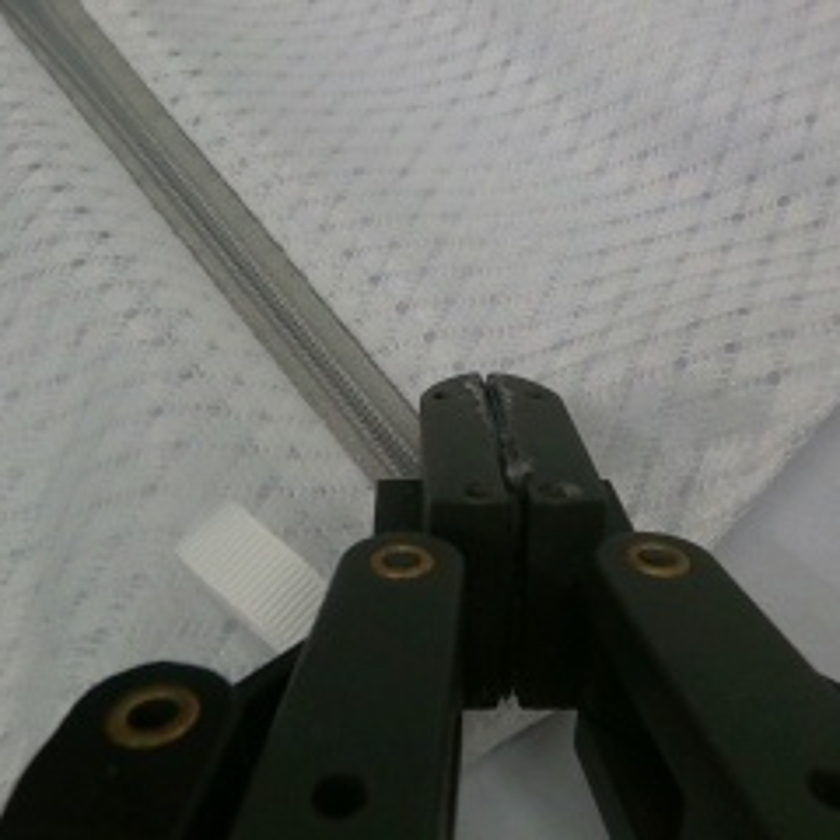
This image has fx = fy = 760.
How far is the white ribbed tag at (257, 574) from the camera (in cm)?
9.2
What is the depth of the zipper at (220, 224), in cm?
14.7
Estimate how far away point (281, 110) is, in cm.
16.1
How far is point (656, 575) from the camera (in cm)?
6.7
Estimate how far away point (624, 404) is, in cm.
11.1
